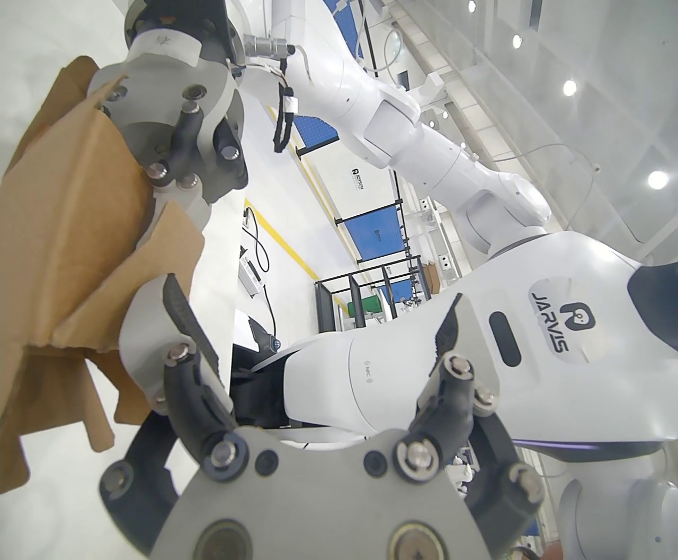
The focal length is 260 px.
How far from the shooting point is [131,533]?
54mm

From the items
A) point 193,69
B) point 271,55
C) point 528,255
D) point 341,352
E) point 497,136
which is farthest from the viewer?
point 497,136

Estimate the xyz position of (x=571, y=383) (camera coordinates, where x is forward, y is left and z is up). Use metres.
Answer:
(0.253, -0.264, -0.106)

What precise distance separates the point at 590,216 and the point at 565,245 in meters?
4.15

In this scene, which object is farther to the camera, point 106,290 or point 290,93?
point 290,93

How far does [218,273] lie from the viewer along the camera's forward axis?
1.463 feet

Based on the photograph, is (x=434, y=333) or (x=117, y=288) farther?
(x=434, y=333)

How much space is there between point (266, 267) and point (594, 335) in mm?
1720

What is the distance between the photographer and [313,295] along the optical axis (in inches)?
99.15

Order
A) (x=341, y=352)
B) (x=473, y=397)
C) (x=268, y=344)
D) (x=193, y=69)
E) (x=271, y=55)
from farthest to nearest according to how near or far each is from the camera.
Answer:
(x=268, y=344) → (x=341, y=352) → (x=271, y=55) → (x=193, y=69) → (x=473, y=397)

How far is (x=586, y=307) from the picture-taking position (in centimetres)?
26.4

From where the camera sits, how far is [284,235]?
224.5 cm

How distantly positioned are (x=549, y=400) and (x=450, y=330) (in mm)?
280

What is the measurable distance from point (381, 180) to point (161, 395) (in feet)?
12.53

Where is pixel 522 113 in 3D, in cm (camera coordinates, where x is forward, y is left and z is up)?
(356.7, -297.3, 255.3)

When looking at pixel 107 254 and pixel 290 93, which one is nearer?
pixel 107 254

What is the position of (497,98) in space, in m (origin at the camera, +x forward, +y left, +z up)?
(3.902, -2.828, 3.018)

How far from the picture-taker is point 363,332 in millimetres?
526

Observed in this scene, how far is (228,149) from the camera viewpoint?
12.0 centimetres

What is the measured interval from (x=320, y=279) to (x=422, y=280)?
1.09 metres

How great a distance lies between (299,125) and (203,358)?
3.43 m

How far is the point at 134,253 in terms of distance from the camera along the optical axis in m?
0.09

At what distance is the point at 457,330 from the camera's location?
0.318ft
